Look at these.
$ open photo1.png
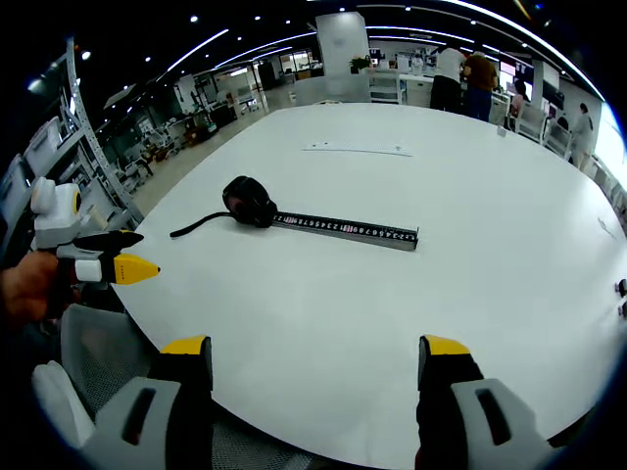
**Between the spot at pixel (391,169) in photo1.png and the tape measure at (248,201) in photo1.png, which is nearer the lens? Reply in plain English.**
The tape measure at (248,201) in photo1.png is in front.

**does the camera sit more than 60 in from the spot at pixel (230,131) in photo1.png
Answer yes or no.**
Yes

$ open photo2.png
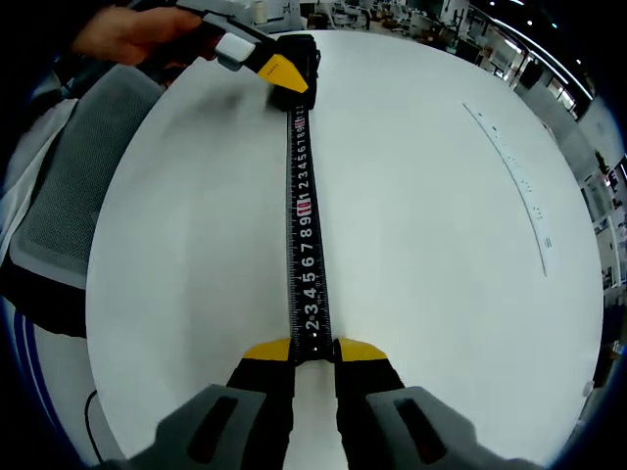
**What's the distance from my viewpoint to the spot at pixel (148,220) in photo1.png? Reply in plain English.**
Its depth is about 19.3 in.

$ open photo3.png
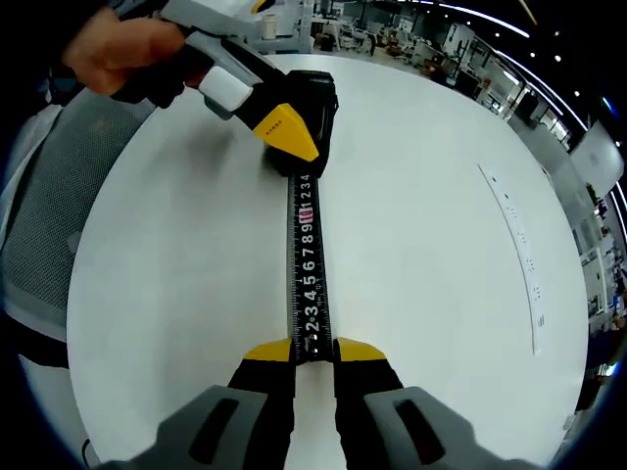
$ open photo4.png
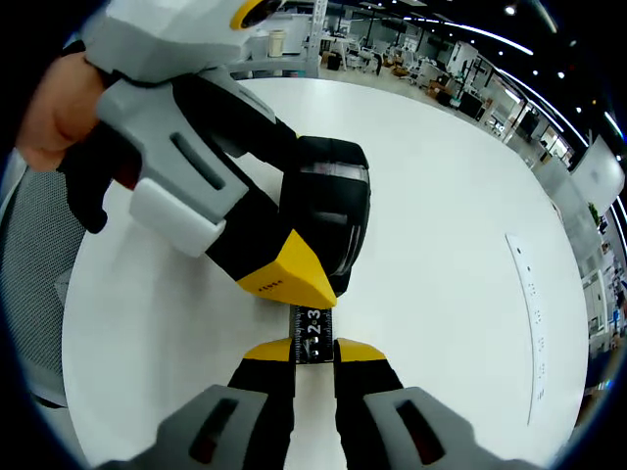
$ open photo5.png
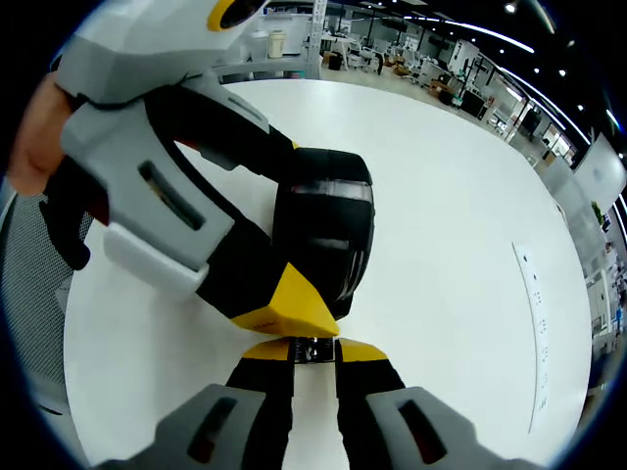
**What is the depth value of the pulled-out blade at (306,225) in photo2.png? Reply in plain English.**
About 5.5 in.

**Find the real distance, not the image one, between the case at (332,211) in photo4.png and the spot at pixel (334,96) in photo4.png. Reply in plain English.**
Close to 14.8 in.

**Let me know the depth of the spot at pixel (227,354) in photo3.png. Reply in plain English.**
4.6 in, roughly.

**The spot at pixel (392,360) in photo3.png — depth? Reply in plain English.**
Close to 5.0 in.

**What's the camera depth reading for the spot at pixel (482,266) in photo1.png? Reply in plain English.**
About 9.2 in.

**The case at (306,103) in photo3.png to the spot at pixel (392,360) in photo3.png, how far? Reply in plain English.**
About 8.0 in.

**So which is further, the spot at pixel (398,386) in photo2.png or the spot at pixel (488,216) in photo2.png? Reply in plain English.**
Looks like the spot at pixel (488,216) in photo2.png.

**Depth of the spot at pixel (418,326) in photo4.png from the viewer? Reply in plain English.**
5.5 in from the camera.

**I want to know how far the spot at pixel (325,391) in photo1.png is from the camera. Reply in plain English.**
Roughly 7.0 in from the viewpoint.

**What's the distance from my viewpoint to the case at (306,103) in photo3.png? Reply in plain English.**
That's 5.2 in.

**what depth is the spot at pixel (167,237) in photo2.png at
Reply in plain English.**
Depth: 6.0 in.

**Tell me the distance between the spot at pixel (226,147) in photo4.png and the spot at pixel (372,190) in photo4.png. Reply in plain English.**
Just about 5.8 in.

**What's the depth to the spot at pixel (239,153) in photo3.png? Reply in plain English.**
I'd estimate 7.7 in.

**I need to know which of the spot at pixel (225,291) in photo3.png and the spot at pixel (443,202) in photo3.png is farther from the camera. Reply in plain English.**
That's the spot at pixel (443,202) in photo3.png.

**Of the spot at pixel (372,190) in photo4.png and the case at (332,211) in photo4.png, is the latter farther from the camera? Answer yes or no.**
No

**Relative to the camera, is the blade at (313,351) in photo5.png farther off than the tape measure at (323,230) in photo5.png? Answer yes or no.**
Yes

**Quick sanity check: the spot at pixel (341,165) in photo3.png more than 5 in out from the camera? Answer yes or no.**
Yes

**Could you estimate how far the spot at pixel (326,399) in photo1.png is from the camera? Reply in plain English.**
Somewhere near 6.8 in.

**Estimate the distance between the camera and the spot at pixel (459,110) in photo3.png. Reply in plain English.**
Somewhere near 14.3 in.

